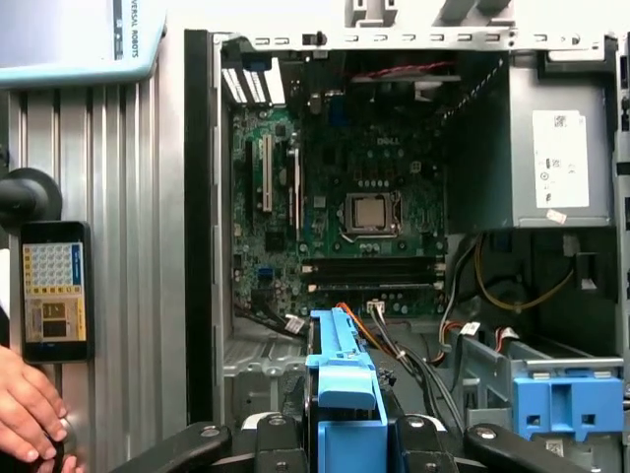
At what distance from the camera does the point at [493, 172] appear, in millimeters?
It's about 343 mm away.
What is the depth value of the point at [462, 72], in millimeters?
Close to 334 mm.
How far from the camera would you say the point at [408, 395] is, in millimeters?
About 466 mm.
What depth would a depth sensor at the camera report for the point at [535, 210], in millimeters?
The depth is 309 mm.
